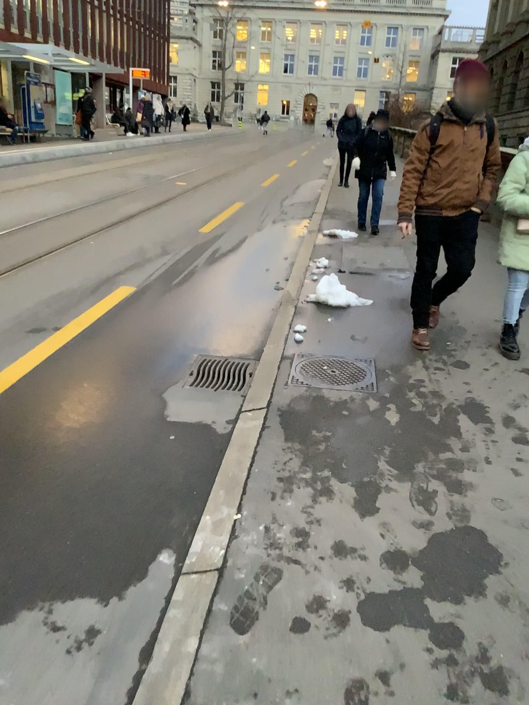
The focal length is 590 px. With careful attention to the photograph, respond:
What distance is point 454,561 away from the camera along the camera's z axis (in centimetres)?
205

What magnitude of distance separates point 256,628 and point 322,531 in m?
0.51

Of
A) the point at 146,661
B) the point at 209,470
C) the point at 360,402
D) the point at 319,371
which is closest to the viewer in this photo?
the point at 146,661

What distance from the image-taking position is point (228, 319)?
4.70m

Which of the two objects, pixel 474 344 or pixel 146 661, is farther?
pixel 474 344

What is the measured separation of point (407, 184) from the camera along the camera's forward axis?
3.78m

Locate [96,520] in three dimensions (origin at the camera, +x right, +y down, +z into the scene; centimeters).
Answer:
(-66, 69, 231)

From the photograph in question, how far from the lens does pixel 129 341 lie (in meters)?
4.16

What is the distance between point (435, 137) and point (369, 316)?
1435mm

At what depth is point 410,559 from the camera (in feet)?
6.74

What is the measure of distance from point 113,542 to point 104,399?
1233 mm

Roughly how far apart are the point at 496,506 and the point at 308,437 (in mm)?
892

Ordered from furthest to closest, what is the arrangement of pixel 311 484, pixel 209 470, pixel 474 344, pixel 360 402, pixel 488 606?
pixel 474 344
pixel 360 402
pixel 209 470
pixel 311 484
pixel 488 606

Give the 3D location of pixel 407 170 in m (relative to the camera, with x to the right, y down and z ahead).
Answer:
(0.93, -1.12, 3.77)

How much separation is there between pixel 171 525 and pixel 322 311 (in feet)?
8.98

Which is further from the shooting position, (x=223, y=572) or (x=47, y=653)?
(x=223, y=572)

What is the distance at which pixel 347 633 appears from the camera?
174 cm

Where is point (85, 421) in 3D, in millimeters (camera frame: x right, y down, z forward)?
(-928, 400, 3057)

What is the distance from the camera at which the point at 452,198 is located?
3691 mm

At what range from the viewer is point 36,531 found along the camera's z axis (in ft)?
7.35

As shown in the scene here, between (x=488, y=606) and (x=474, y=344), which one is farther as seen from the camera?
(x=474, y=344)

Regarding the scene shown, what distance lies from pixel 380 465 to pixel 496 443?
24.6 inches

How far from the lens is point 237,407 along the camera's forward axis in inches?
129
